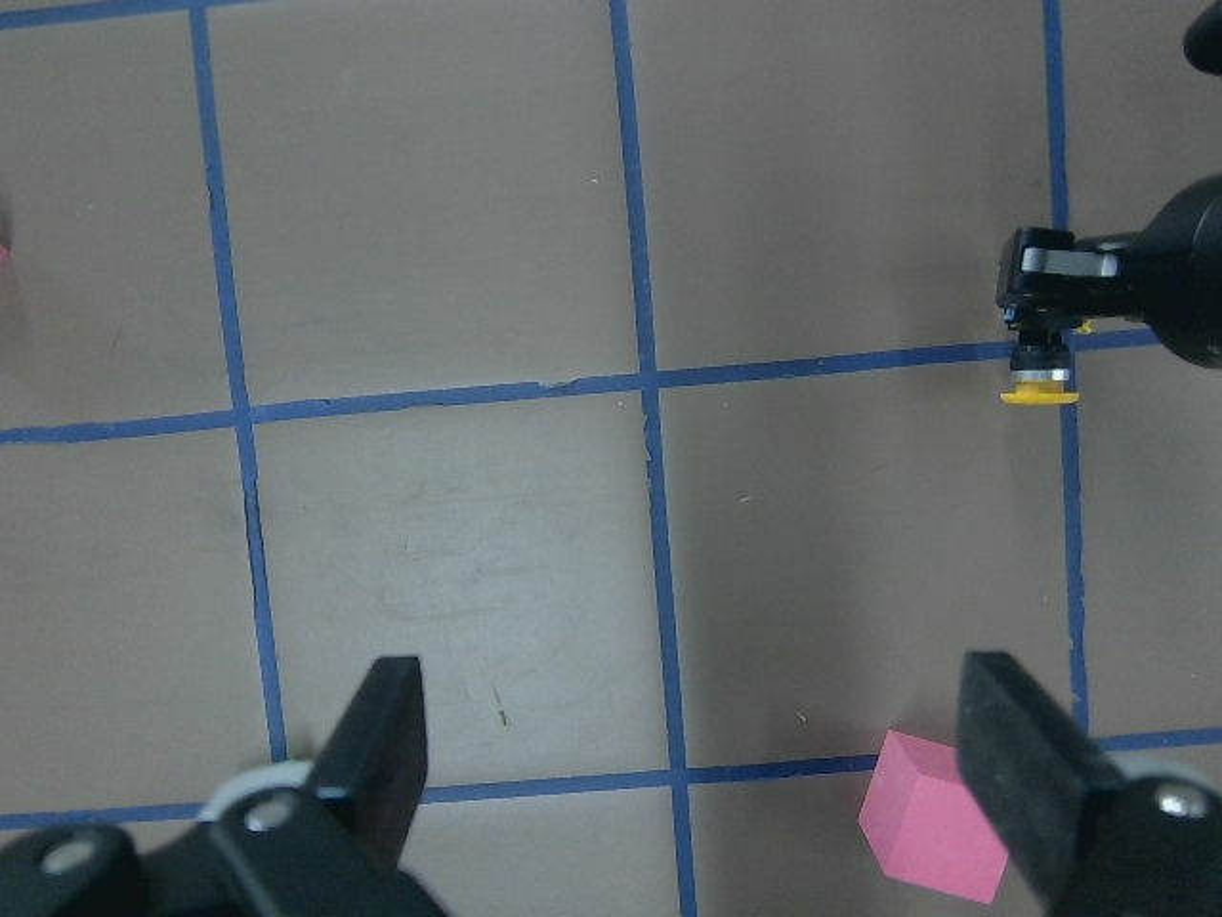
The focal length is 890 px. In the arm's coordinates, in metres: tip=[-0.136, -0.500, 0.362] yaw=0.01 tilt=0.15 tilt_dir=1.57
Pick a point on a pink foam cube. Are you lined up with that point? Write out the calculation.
Pink foam cube: pixel (930, 839)
Where the gripper would land: (660, 487)
Error right in the image ≈ 0.141 m
Error up in the image ≈ -0.184 m
Image right, in the arm's axes = (cos(yaw), sin(yaw)) = (cos(0.01), sin(0.01)) = (1.000, 0.010)
Image up, in the arm's axes = (-sin(yaw), cos(yaw)) = (-0.010, 1.000)
Move = error right × image right + error up × image up = 0.141 × (1.000, 0.010) + (-0.184) × (-0.010, 1.000) = (0.143, -0.183) m
Goal = tip + move = (-0.136, -0.500) + (0.143, -0.183) = (0.007, -0.683) m
Length of the move = √(0.143² + (-0.183)²) = 0.232 m
Lined up (within 0.02 m)? 0.232 ≥ 0.02, so no
